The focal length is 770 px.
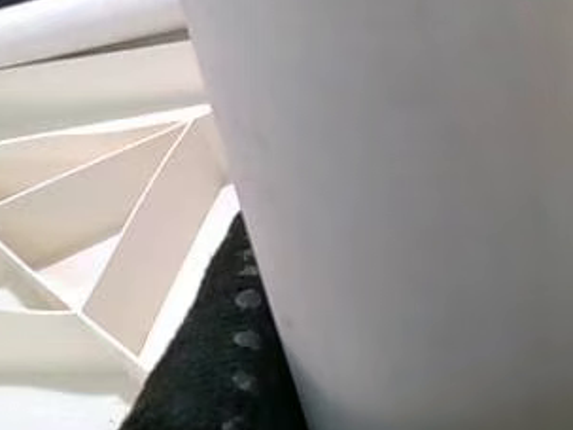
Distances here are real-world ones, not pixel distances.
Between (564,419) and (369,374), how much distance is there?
0.02 meters

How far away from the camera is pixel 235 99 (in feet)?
0.19

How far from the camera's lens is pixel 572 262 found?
56mm

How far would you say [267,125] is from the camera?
0.190 ft

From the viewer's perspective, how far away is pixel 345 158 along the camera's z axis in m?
0.06

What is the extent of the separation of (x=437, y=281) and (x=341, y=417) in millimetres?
15

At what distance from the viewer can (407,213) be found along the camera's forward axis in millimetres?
55

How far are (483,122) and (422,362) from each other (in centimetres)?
1.9

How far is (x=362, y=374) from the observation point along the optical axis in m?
0.06

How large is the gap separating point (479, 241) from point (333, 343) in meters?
0.01

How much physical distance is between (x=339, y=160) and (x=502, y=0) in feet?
0.05

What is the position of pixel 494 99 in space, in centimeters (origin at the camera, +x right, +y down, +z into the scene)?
(1.5, -0.8, 5.3)

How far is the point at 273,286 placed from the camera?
2.51 inches

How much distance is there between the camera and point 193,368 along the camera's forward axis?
0.06 m

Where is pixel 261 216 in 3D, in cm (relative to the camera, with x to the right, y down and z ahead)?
(-0.2, 0.0, 6.2)

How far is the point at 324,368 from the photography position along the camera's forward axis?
0.204 feet

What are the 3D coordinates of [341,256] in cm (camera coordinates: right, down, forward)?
(0.4, 0.3, 5.8)
